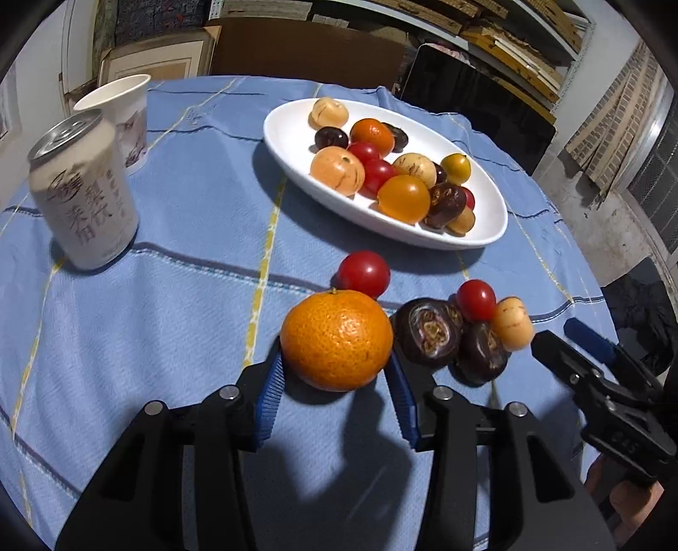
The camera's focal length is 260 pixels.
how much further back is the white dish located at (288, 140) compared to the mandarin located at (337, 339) 12.8 centimeters
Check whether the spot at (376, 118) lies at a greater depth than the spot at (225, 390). Yes
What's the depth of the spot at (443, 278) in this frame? 18.7 centimeters
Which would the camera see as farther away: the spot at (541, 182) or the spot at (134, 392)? The spot at (541, 182)
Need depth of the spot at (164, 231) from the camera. 14.6 centimeters
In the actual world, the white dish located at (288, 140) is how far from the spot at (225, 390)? 22.3 centimeters
